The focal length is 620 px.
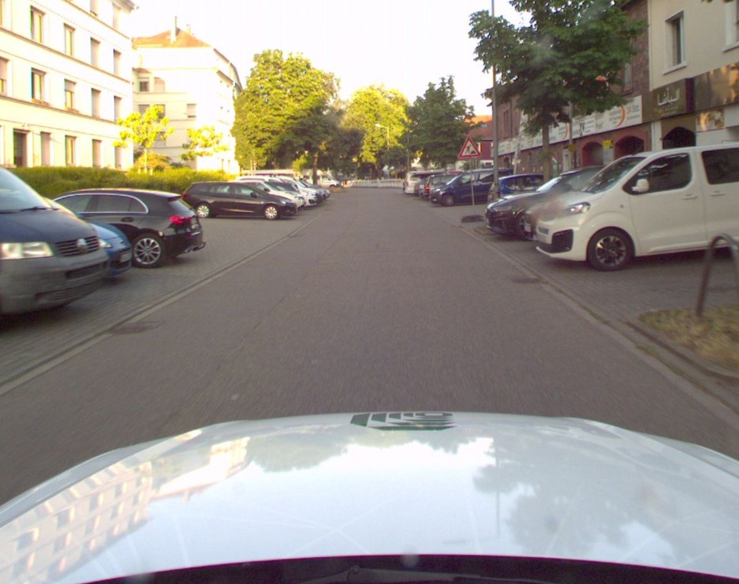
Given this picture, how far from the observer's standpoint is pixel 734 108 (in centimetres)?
1564

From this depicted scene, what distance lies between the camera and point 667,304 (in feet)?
22.5

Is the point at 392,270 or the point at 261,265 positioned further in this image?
the point at 261,265

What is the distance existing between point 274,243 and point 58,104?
75.0 ft

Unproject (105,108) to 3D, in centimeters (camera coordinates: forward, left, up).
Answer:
(3835, 1649, 1130)

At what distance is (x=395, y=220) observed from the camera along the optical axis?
2278 cm

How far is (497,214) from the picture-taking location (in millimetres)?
15054

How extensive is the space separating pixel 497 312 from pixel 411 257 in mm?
4892

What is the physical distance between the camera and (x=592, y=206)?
31.9ft

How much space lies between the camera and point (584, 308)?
7440 mm

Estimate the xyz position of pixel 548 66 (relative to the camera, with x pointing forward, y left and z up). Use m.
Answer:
(15.12, -4.62, 5.67)

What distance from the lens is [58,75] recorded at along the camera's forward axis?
32.2m

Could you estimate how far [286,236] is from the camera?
18.2 metres

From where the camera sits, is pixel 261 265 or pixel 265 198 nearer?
pixel 261 265

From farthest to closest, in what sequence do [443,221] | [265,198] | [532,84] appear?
[265,198] > [443,221] > [532,84]

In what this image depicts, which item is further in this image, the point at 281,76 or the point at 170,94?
the point at 170,94

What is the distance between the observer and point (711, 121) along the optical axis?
16.9m

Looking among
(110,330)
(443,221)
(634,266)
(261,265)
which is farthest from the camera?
(443,221)

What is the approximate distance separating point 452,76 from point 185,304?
36.2 meters

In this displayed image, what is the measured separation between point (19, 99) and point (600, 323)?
30263 millimetres

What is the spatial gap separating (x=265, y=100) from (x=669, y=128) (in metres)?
24.4

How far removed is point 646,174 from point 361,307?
5.02 metres

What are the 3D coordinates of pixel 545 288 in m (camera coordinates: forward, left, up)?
(8.85, -2.51, 0.07)
